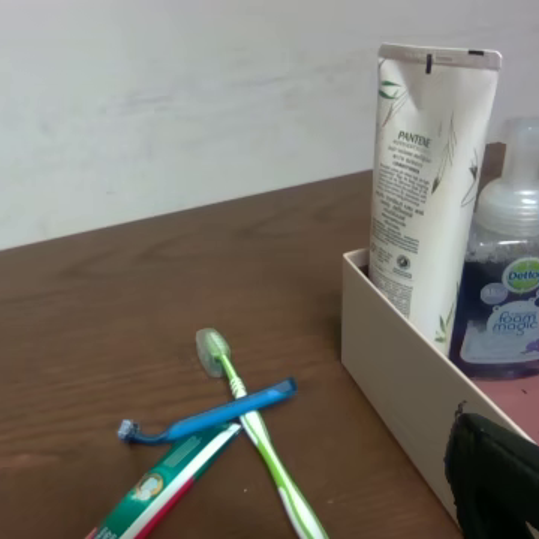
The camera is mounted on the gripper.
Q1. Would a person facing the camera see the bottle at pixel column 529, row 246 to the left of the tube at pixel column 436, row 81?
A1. Yes

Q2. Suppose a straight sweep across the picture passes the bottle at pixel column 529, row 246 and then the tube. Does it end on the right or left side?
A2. Left

